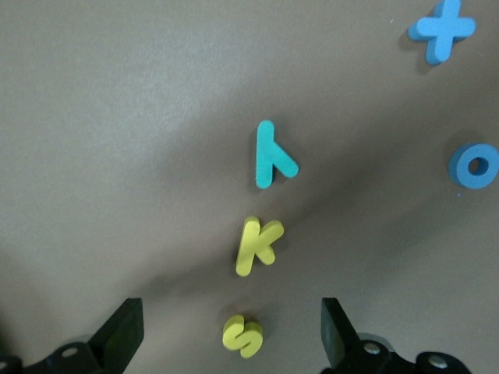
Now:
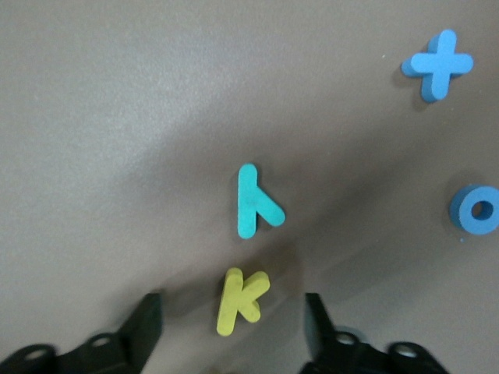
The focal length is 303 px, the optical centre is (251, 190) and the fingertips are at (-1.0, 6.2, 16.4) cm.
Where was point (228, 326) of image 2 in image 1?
[246, 268]
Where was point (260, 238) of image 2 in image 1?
[275, 188]
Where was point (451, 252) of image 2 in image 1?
[449, 206]
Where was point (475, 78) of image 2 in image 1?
[476, 41]
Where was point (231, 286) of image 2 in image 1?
[249, 231]
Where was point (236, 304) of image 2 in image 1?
[253, 247]
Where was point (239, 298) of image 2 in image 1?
[256, 243]
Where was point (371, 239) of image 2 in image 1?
[376, 193]
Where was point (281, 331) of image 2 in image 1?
[294, 274]
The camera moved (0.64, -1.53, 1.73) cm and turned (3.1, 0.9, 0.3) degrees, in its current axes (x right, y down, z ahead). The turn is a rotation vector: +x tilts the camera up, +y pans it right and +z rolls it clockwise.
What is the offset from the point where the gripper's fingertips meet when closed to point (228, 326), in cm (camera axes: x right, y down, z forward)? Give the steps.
Match in image 1: (246, 268)
Lens distortion: small
Corrected for the turn = (246, 268) rotated by (-3.1, -0.9, -0.3) degrees = (242, 286)
Shift in y = 286 - 326 = -40 px
Pixels from centre = 286 - 190 = 96 px
Depth = (focal length * move down - pixels from centre * move ahead) / shift = (303 * (-1.53) - 96 * 1.73) / (-40) = (-463.59 - 166.08) / (-40) = -629.67 / (-40) = 15.7 cm
Right of the camera = (x - centre x) * depth / focal length = (228 - 251) * 15.7 / 303 = -1.2 cm
Down from the camera = (y - centre y) * depth / focal length = (326 - 190) * 15.7 / 303 = 7.0 cm
From the fingertips = (right, down, depth) - fingertips = (-1.2, 7.0, 15.7) - (-1.0, 6.2, 16.4) = (-0.2, 0.8, -0.7) cm
Between the fingers? yes
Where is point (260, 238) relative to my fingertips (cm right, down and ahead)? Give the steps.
Match in image 1: (275, 188)
Lens distortion: small
Corrected for the turn = (275, 188) rotated by (-3.1, -0.9, -0.3) degrees = (270, 204)
Shift in y = 204 - 238 = -34 px
Pixels from centre = 204 - 190 = 14 px
Depth = (focal length * move down - pixels from centre * move ahead) / shift = (303 * (-1.53) - 14 * 1.73) / (-34) = (-463.59 - 24.22) / (-34) = -487.81 / (-34) = 14.3 cm
Right of the camera = (x - centre x) * depth / focal length = (260 - 251) * 14.3 / 303 = 0.4 cm
Down from the camera = (y - centre y) * depth / focal length = (238 - 190) * 14.3 / 303 = 2.3 cm
From the fingertips = (right, down, depth) - fingertips = (0.4, 2.3, 14.3) - (-1.0, 6.2, 16.4) = (1.4, -3.9, -2.1) cm
Between the fingers? no
